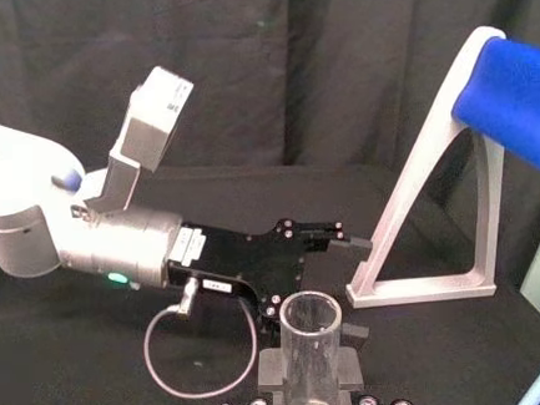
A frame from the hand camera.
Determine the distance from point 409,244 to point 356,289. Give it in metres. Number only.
0.153
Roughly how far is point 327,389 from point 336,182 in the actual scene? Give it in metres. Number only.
0.653
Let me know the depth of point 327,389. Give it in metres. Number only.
0.136
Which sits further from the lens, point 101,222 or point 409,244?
point 409,244
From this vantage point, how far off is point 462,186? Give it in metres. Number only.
0.884
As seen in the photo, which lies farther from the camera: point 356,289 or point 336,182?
point 336,182
